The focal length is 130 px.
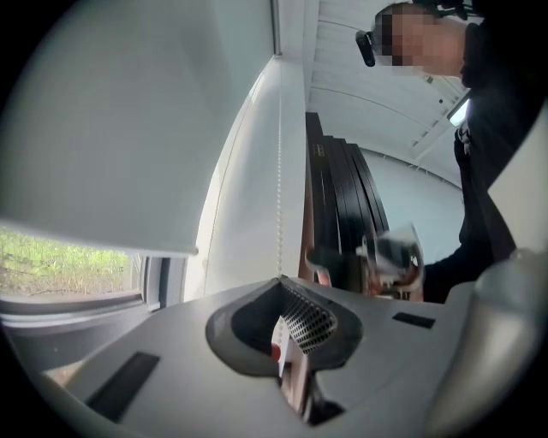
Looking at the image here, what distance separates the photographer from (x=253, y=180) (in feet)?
0.965

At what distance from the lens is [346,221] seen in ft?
1.413

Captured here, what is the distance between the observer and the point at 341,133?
1450 mm

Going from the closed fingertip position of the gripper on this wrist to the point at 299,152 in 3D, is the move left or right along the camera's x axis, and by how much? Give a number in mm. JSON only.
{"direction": "right", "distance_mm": 54}

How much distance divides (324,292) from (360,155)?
2.214ft

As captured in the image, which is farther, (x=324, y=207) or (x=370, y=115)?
(x=370, y=115)

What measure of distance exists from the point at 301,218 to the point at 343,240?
0.799ft

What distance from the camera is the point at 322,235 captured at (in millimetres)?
316

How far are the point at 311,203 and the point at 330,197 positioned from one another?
5.8 cm

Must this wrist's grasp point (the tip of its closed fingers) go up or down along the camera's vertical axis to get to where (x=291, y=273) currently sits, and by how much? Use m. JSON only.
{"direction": "down", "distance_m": 0.053}

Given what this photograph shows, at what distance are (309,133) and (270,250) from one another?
43.3 cm

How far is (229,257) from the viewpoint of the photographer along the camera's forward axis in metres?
0.250

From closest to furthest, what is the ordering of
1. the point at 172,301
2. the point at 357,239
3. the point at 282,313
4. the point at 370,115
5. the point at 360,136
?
1. the point at 282,313
2. the point at 172,301
3. the point at 357,239
4. the point at 370,115
5. the point at 360,136

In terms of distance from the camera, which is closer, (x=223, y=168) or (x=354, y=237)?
(x=223, y=168)

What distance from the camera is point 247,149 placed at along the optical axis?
1.055 ft

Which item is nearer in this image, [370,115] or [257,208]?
[257,208]

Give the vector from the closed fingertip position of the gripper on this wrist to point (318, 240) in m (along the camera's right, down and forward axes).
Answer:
(0.100, 0.003, 0.204)

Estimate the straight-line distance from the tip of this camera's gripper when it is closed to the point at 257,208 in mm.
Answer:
187

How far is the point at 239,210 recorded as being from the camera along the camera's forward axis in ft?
0.906

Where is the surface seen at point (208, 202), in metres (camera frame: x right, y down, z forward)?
(-0.158, -0.038, 0.285)

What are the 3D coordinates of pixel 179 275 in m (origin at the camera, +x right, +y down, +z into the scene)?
(-0.208, 0.124, 0.230)

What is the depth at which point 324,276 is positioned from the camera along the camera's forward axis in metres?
0.162

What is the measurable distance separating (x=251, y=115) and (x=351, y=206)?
487 millimetres

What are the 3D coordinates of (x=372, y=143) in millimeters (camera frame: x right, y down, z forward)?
(1372, -1069, 1428)

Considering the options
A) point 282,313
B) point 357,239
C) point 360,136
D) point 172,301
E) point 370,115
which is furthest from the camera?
point 360,136

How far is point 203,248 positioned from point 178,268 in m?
0.071

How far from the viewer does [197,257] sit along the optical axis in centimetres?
25.2
